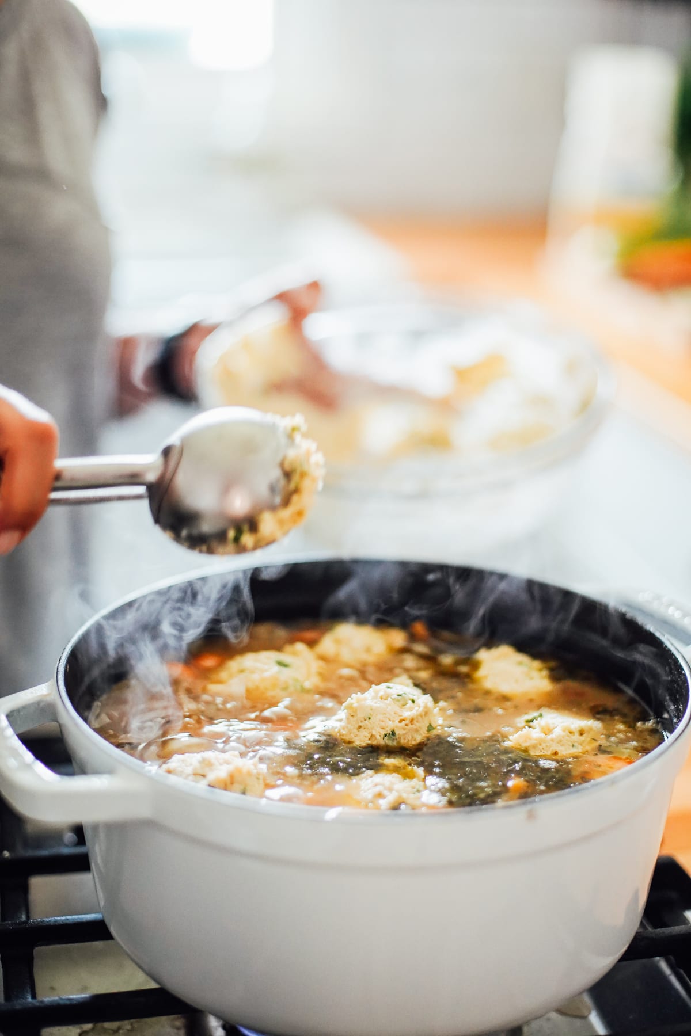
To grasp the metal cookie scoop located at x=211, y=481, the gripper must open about 2 inches.
